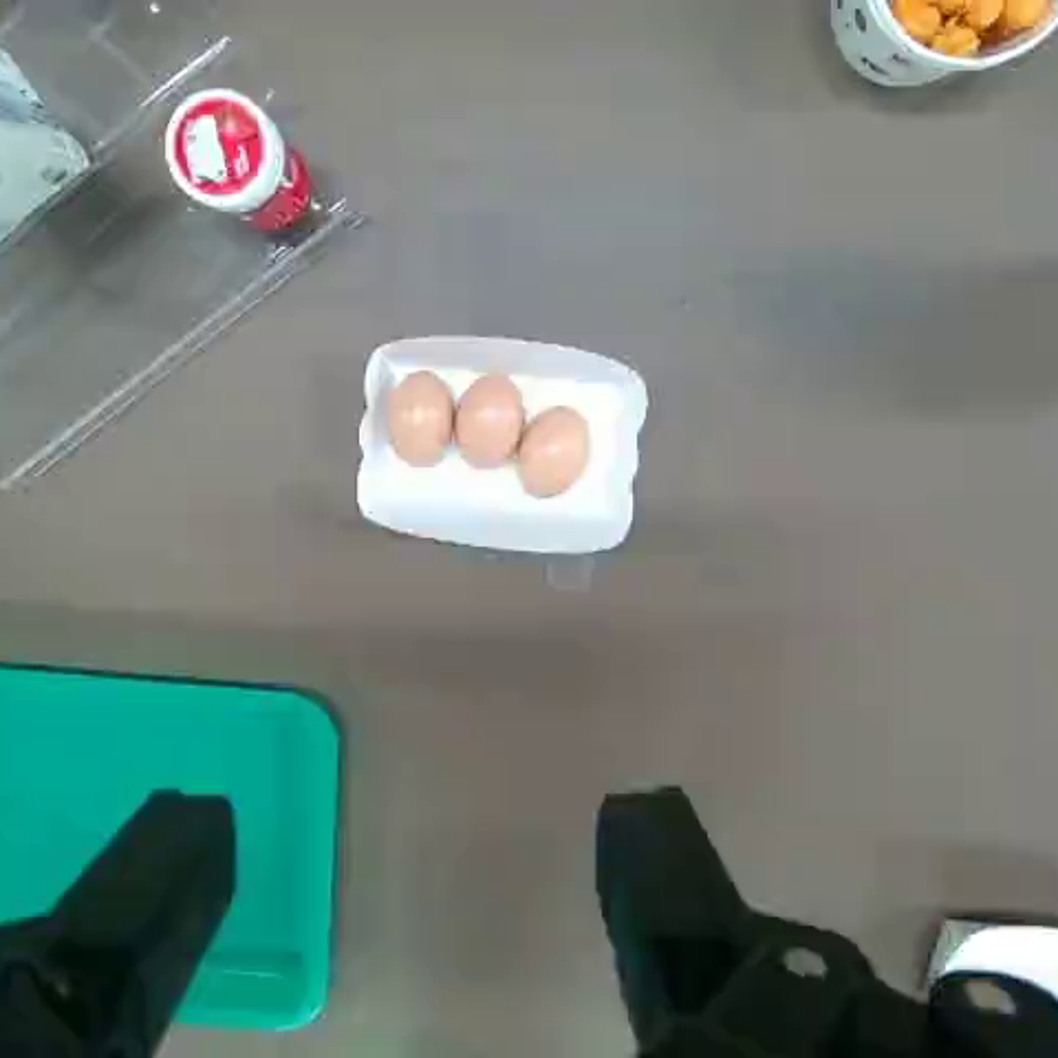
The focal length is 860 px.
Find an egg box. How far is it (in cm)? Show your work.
Pixel: (448, 501)
Endpoints: (362, 425), (635, 461)
Size in the image = √((635 - 362)² + (461 - 425)²) = 275 px
Actual size ≈ 17.2 cm
Distance from the camera = focal length × actual size / size in the image = 860 × 17.2 / 275 = 53.8 cm
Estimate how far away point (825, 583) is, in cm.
56.7
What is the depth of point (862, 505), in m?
0.556
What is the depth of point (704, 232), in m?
0.523
